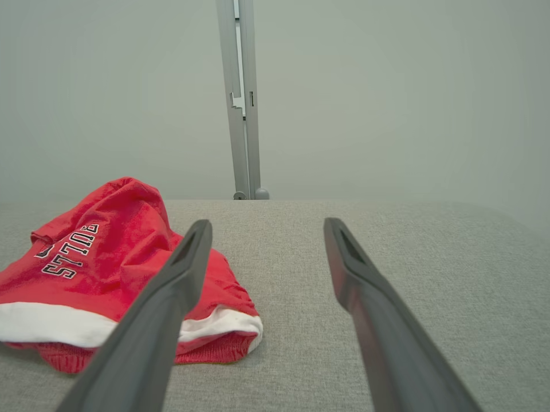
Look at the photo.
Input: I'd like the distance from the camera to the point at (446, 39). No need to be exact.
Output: 62 cm
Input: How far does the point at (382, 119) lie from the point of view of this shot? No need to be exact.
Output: 71 cm
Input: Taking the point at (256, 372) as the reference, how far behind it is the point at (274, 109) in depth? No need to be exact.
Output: 50 cm
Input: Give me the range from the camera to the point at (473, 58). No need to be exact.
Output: 64 cm
